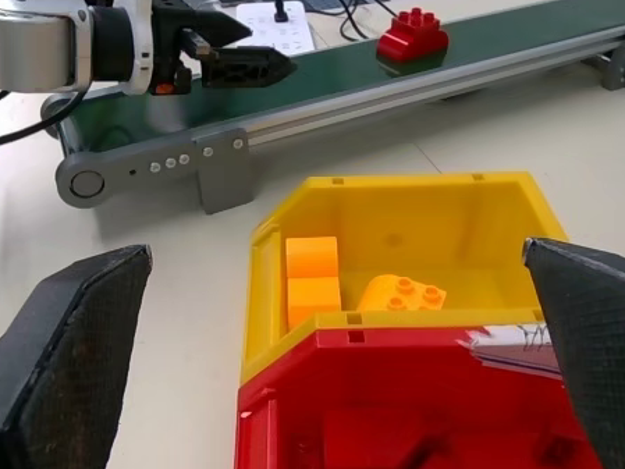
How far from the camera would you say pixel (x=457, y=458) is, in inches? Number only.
10.8
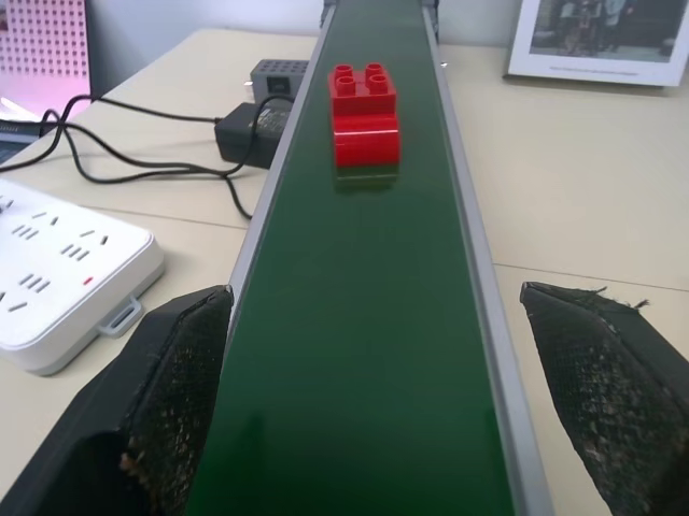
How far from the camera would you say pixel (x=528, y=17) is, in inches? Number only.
17.5
